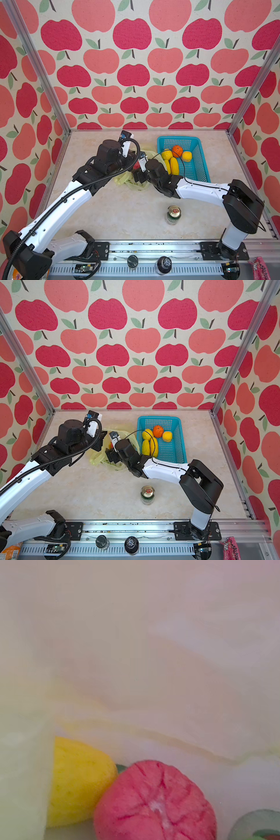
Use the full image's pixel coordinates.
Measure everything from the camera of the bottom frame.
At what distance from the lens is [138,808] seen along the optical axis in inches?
8.97

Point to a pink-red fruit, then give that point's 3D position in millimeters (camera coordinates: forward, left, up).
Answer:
(155, 829), at (222, -7, -67)

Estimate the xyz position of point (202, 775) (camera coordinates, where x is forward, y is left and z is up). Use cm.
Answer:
(30.7, -4.5, -5.3)

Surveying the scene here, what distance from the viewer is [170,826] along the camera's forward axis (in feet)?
0.734

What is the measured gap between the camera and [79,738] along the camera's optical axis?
1.025 ft

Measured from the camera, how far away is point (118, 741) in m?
0.316

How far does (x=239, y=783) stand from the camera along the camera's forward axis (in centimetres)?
30.8

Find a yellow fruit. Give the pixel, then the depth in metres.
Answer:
(78, 788), 0.249 metres

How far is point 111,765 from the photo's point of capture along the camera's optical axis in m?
0.261

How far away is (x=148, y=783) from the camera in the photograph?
0.237 metres

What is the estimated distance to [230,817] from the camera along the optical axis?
0.951 ft

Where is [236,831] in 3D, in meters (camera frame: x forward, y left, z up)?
(0.284, -0.064, -0.084)
